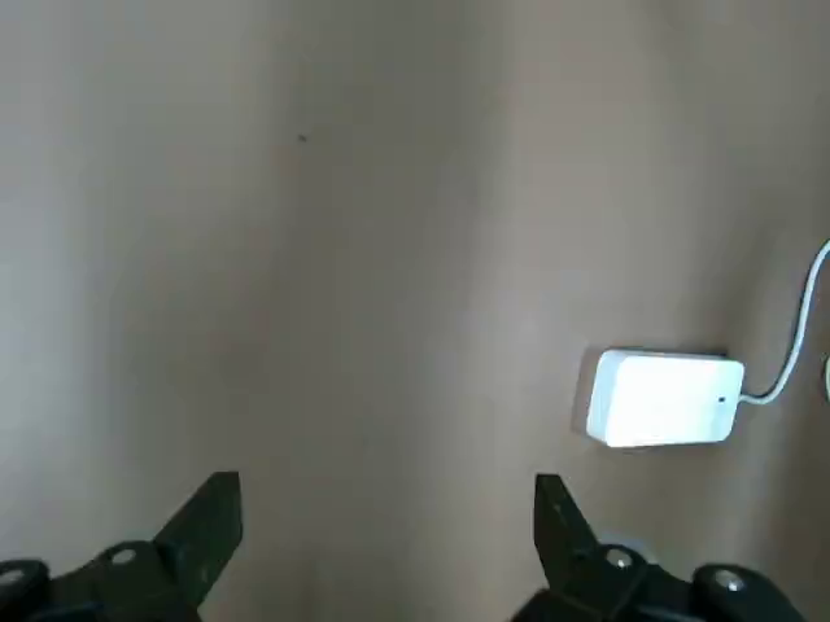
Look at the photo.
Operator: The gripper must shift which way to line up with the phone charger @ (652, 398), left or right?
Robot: right
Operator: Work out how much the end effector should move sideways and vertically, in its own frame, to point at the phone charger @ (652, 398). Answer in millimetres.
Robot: 223 mm to the right and 64 mm down
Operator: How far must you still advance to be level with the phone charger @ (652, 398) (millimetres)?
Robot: 311 mm
